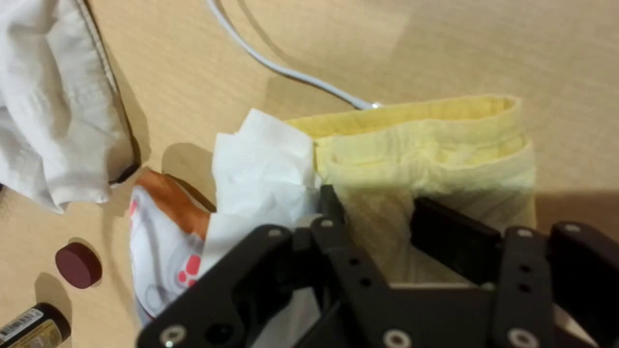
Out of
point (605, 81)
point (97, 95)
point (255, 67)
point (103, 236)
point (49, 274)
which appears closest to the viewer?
point (605, 81)

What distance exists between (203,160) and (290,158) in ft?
0.314

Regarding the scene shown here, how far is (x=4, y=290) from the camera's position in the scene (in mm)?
391

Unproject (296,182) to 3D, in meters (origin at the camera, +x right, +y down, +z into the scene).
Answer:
(-0.007, 0.003, 0.151)

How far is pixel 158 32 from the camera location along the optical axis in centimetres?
20.5

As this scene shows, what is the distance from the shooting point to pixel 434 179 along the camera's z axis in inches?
5.86

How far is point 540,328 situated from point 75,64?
0.252 meters

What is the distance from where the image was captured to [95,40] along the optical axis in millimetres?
218

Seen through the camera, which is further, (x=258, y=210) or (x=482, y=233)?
(x=258, y=210)

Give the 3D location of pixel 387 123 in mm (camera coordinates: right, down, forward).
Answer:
(33, -23, 157)

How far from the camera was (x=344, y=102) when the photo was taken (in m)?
0.181

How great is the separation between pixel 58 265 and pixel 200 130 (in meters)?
0.208

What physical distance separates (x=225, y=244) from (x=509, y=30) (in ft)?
0.483

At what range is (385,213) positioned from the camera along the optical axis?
155 mm

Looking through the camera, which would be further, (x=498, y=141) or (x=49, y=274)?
(x=49, y=274)

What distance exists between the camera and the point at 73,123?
0.210 meters

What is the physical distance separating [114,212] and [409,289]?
0.864ft

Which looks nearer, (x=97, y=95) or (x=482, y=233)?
(x=482, y=233)

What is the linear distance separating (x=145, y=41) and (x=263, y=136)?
0.113 metres

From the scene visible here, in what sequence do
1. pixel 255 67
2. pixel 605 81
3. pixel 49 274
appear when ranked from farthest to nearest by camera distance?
pixel 49 274, pixel 255 67, pixel 605 81

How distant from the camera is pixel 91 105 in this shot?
8.52 inches

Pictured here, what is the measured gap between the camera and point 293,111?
193mm

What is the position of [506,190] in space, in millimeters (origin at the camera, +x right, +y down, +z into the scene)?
(80, 6, 146)
